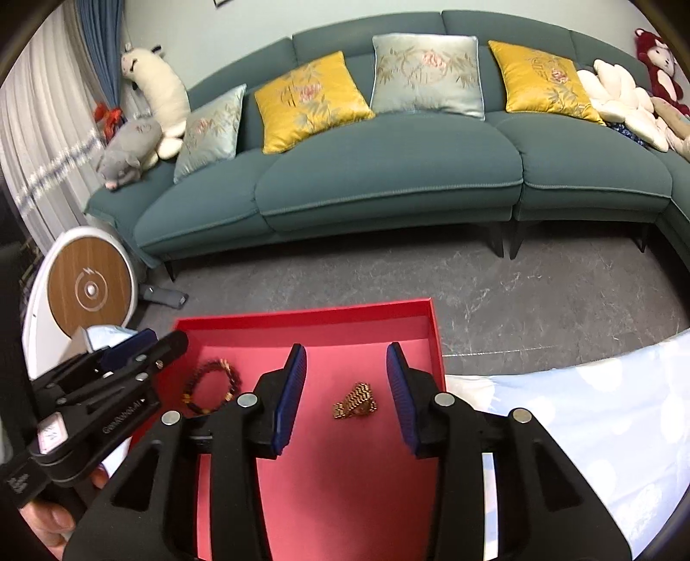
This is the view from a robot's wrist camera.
### Check which of point (x=469, y=185) and the watch at (x=356, y=406) is farther from the camera. Use a full sentence.
Comparing how far point (x=469, y=185) and the watch at (x=356, y=406) are from the camera, the farther is point (x=469, y=185).

### Check which of the red box at (x=311, y=317) and point (x=128, y=380) is farther from the camera. Use a full sentence.
Comparing how far the red box at (x=311, y=317) and point (x=128, y=380) are from the camera, the farther is the red box at (x=311, y=317).

### Check which of point (x=365, y=396) and point (x=445, y=105) is farther from the camera. Use a full sentence.
Comparing how far point (x=365, y=396) and point (x=445, y=105) are from the camera, the farther is point (x=445, y=105).

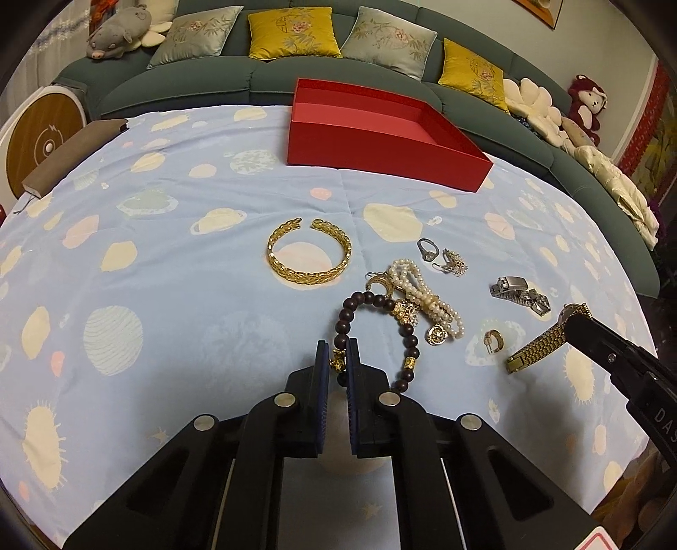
### Check which of point (x=248, y=482) and the cloth at (x=169, y=262) is farther from the camera. Use a full sentence.
Comparing how far point (x=248, y=482) and the cloth at (x=169, y=262) are from the camera, the farther is the cloth at (x=169, y=262).

### Check which of point (x=384, y=224) and point (x=309, y=84) is farther from the camera. Use a full sentence.
Comparing how far point (x=384, y=224) and point (x=309, y=84) are from the camera, the farther is point (x=309, y=84).

### Check which of point (x=243, y=394) and point (x=357, y=219) is farther from the camera. Use a full sentence.
Comparing how far point (x=243, y=394) and point (x=357, y=219) are from the camera, the farther is point (x=357, y=219).

